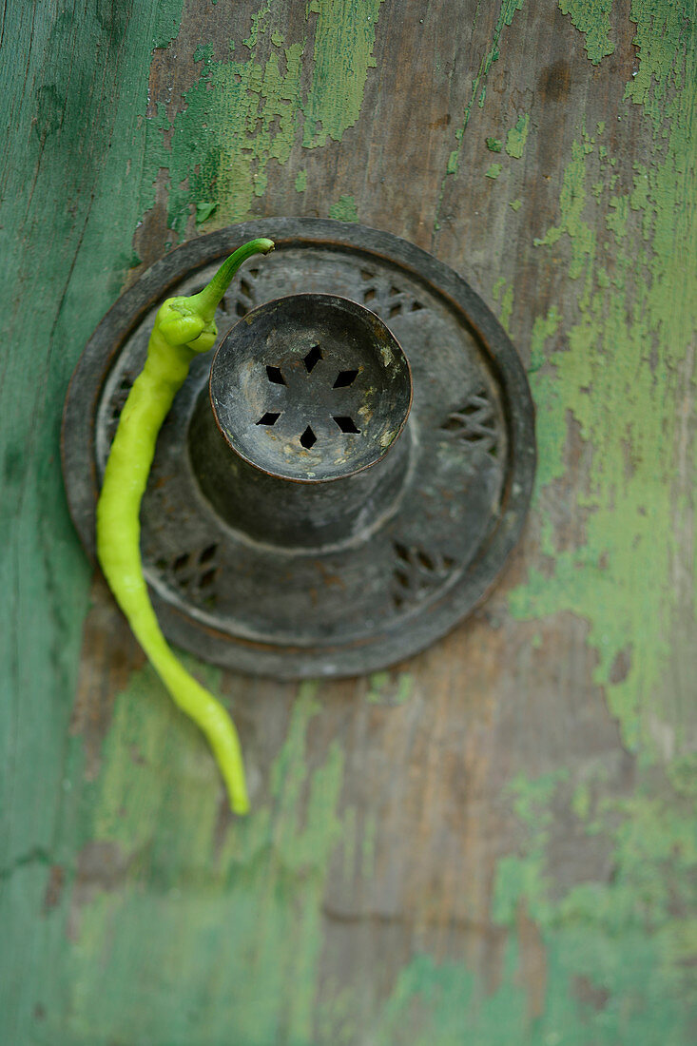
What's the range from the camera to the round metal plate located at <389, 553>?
33 centimetres

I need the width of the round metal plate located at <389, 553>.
14 centimetres

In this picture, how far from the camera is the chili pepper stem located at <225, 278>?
30 centimetres

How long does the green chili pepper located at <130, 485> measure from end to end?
14 centimetres

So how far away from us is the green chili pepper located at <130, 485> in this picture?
32 centimetres

